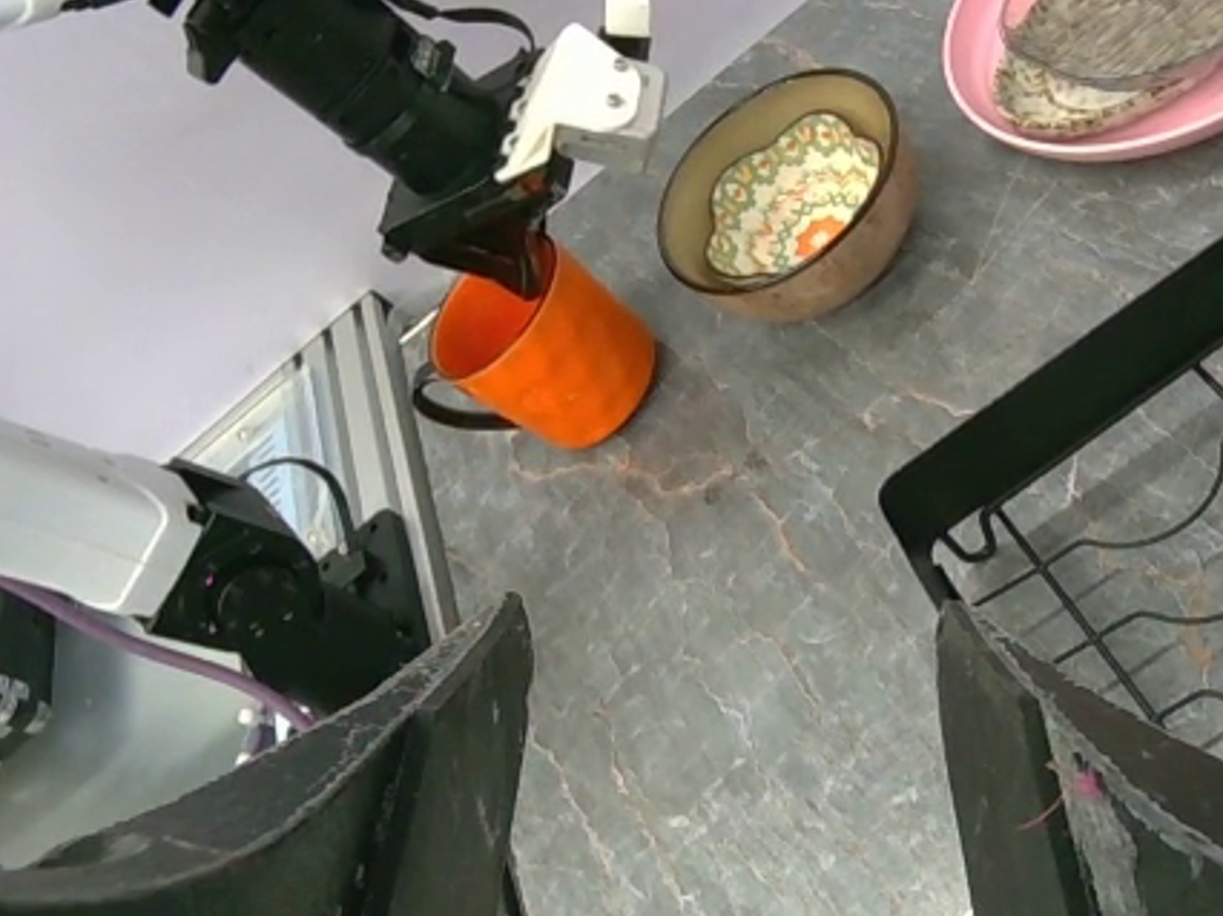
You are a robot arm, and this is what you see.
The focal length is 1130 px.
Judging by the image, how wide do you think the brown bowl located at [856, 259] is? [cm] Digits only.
12.3
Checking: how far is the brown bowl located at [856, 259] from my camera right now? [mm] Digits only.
503
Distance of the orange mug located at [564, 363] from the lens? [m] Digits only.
0.551
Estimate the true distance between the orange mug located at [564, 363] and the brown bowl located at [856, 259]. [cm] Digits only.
15.3
